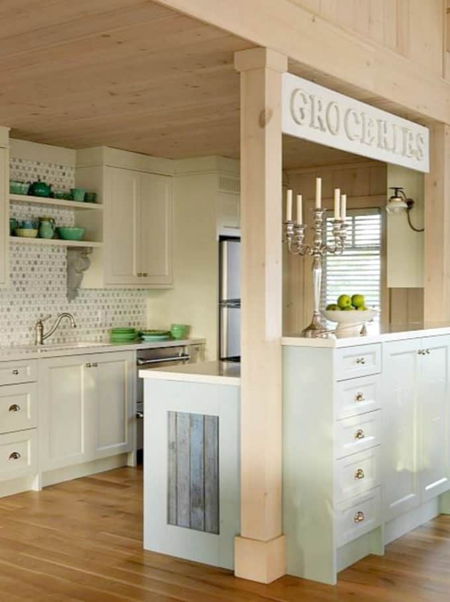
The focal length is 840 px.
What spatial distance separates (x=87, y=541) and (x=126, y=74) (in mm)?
2394

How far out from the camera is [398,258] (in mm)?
5844

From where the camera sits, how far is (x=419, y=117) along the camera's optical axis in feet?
17.2

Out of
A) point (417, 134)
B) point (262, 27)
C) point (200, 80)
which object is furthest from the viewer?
point (417, 134)

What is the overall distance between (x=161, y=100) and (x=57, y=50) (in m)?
1.07

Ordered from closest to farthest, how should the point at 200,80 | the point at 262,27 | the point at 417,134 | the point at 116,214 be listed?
the point at 262,27 → the point at 200,80 → the point at 417,134 → the point at 116,214

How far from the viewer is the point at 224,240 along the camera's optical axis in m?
6.85

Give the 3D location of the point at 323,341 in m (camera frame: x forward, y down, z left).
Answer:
(3.71, 0.18, -0.43)

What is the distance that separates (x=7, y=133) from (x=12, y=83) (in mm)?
1121

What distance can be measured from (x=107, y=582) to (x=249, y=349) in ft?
3.96

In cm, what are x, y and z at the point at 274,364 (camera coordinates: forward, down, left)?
(378, 29, -22)

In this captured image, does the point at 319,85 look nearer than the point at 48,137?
Yes

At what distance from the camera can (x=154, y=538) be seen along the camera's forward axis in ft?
13.5

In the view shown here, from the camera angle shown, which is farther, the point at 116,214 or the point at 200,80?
the point at 116,214

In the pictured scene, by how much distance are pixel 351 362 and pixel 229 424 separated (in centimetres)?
62

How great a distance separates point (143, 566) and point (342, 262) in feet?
13.2

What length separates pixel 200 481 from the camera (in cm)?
395

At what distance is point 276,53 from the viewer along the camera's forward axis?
12.3 ft

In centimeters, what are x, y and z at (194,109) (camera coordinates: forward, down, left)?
(507, -115, 18)

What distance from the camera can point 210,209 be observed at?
6758mm

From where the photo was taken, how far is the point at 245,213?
379 centimetres

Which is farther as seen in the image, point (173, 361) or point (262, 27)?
point (173, 361)

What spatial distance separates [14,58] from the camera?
401 centimetres
